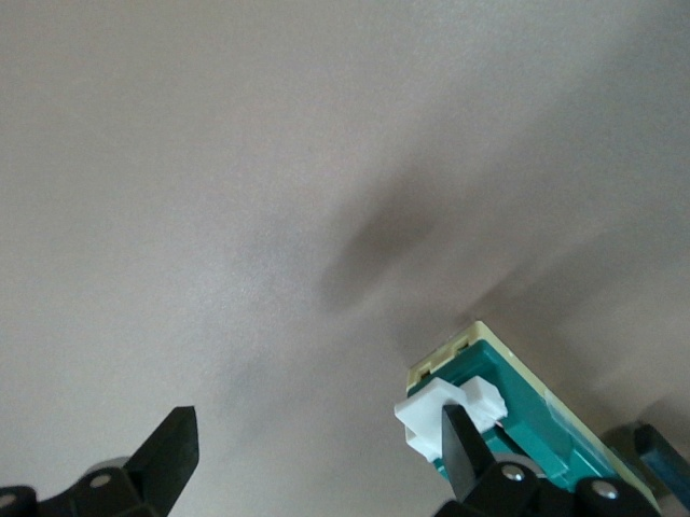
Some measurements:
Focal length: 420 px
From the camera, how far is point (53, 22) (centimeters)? 18.1 cm
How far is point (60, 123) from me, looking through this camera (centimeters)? 19.7 cm
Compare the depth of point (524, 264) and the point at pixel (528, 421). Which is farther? point (524, 264)
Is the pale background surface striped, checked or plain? Plain
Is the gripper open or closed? Open
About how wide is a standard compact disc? About 12 centimetres
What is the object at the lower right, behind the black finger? A teal and cream box-like object
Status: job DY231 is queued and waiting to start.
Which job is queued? DY231
